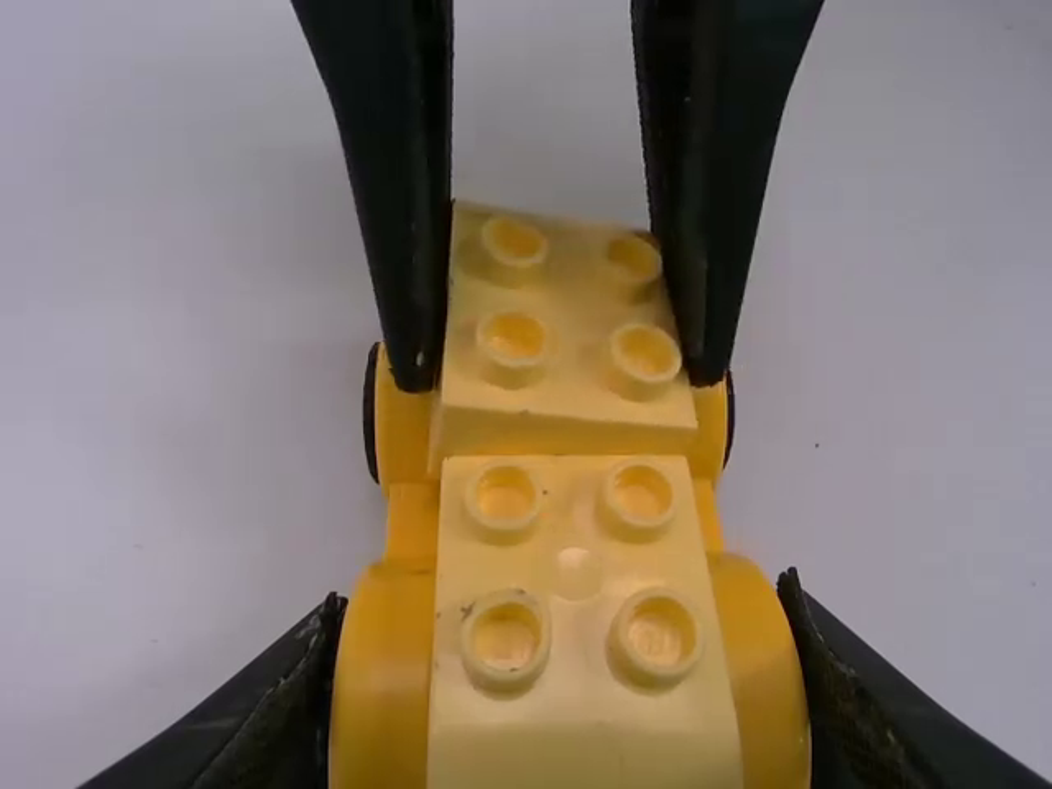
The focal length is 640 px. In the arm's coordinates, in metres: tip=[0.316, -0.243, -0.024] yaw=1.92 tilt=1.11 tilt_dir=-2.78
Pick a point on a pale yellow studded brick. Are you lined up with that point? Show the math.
Pale yellow studded brick: at (576, 567)
Going straight down, the gripper lands at: (543, 633)
Error right in the image: about 0.004 m
Error up in the image: about 0.000 m
Image right, in the arm's axes = (cos(yaw), sin(yaw)) = (cos(1.92), sin(1.92)) = (-0.342, 0.940)
Image up, in the arm's axes = (-sin(yaw), cos(yaw)) = (-0.940, -0.342)
Move = error right * image right + error up * image up = 0.004 * (-0.342, 0.940) + 0.000 * (-0.940, -0.342) = (-0.001, 0.004) m
Target = tip + move = (0.316, -0.243) + (-0.001, 0.004) = (0.315, -0.239) m
Distance to move = sqrt((-0.001)^2 + 0.004^2) = 0.004 m
Lined up (within 0.02 m)? 0.004 < 0.02, so yes
